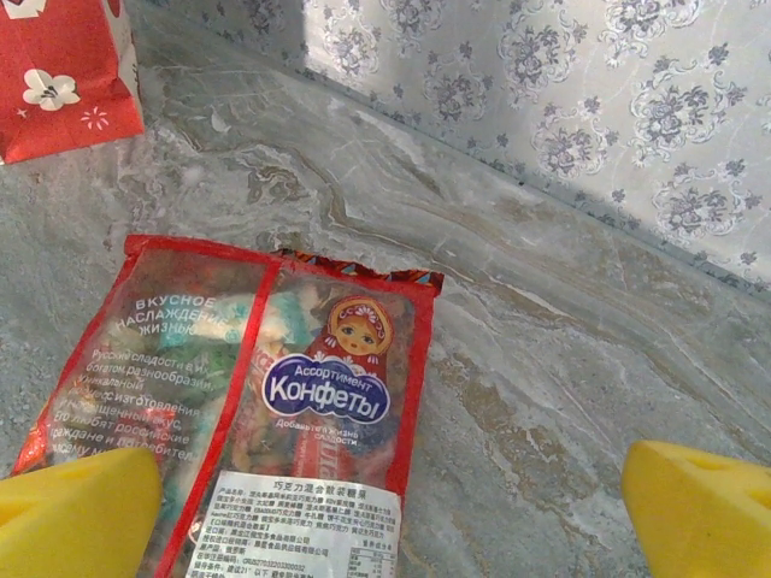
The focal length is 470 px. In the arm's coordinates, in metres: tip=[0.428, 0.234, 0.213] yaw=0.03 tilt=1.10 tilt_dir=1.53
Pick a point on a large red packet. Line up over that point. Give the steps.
Large red packet: pixel (266, 372)
Where the gripper would land: (353, 566)
Gap right in the picture ≈ -0.050 m
Gap up in the picture ≈ 0.092 m
Picture right, in the arm's axes = (cos(yaw), sin(yaw)) = (cos(0.03), sin(0.03)) = (1.000, 0.030)
Picture up, in the arm's axes = (-sin(yaw), cos(yaw)) = (-0.030, 1.000)
Move = gap right · picture right + gap up · picture up = -0.050 · (1.000, 0.030) + 0.092 · (-0.030, 1.000) = (-0.053, 0.090) m
New position = tip + move = (0.428, 0.234) + (-0.053, 0.090) = (0.375, 0.324) m
Length of the move = √((-0.053)² + 0.090²) = 0.104 m
Lined up before the move (within 0.02 m)? 0.104 ≥ 0.02, so no
